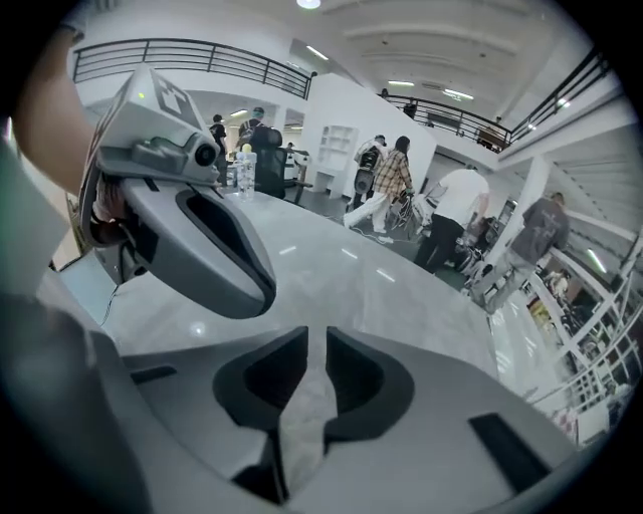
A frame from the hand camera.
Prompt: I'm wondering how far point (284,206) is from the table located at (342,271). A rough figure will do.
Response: 425 mm.

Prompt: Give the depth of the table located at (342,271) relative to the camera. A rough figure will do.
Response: 356 mm.

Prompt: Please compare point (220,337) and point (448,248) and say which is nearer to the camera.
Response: Point (220,337).

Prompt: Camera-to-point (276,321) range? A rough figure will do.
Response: 223 mm.

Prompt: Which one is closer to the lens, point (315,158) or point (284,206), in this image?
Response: Point (284,206).

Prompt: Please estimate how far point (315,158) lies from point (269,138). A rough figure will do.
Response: 3197 mm.

